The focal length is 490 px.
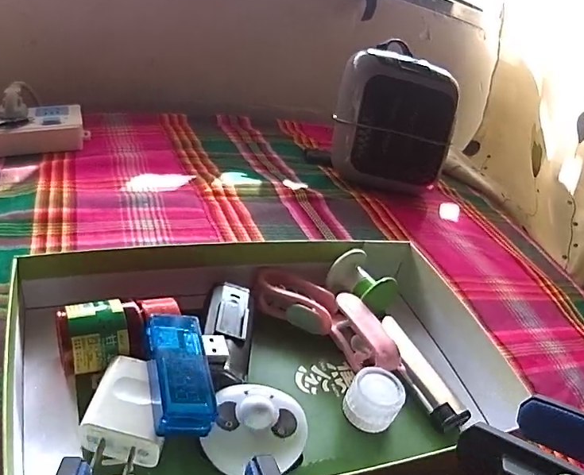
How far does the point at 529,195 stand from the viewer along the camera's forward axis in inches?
25.44

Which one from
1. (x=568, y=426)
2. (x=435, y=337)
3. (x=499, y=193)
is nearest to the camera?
(x=568, y=426)

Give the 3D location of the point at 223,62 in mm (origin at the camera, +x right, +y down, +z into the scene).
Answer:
(-73, -219, 579)

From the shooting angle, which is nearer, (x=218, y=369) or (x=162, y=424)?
(x=162, y=424)

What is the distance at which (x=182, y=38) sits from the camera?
21.76 inches

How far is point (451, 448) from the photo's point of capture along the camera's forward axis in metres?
0.179

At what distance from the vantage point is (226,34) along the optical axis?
0.567m

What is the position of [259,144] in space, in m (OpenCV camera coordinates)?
(-0.032, -0.100, 0.522)

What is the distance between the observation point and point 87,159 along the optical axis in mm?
407

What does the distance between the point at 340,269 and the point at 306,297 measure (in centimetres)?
2.6

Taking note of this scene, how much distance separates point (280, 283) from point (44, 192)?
0.638ft

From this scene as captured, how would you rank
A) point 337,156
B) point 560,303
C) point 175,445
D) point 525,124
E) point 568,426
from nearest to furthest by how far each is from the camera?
1. point 568,426
2. point 175,445
3. point 560,303
4. point 337,156
5. point 525,124

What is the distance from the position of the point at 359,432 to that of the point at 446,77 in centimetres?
35.5

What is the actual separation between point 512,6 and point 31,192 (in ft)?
2.122

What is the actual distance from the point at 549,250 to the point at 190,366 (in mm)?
598

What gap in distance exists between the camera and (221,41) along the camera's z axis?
1.868 ft

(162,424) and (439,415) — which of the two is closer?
(162,424)

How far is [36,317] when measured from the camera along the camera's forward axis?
0.748 ft

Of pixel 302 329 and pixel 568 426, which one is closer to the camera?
pixel 568 426

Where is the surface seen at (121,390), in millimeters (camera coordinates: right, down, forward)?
(-67, 60, 179)

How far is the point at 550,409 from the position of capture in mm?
168

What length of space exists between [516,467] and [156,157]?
0.393m

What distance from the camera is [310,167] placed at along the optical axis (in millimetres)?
498
